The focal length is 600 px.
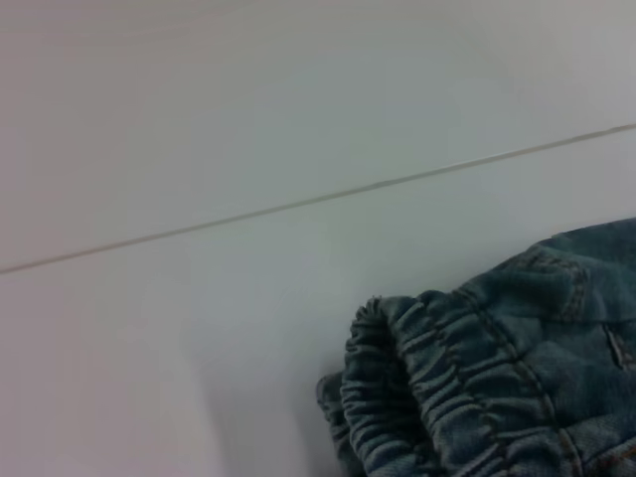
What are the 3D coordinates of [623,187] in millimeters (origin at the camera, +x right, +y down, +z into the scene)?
(185, -32, 363)

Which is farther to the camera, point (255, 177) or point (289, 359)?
point (255, 177)

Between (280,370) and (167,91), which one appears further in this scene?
(167,91)

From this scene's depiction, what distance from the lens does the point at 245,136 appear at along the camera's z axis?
15.46 inches

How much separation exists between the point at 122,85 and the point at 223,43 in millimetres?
92

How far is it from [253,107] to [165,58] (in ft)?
0.30

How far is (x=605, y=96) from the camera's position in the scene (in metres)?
0.43

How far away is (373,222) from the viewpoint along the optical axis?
1.115 feet

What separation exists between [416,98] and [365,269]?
0.17 metres

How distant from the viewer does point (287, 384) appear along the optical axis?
27.6cm

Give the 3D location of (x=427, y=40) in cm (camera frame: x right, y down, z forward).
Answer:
(9.3, -16.1, 48.9)

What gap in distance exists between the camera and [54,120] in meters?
0.40

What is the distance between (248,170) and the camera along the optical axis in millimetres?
368

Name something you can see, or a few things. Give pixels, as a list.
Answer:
- ruffled waist [416,397]

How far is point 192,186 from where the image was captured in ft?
1.17

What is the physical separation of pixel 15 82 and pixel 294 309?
27.5cm

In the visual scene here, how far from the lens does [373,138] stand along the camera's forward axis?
393 mm

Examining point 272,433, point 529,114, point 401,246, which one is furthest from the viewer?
point 529,114
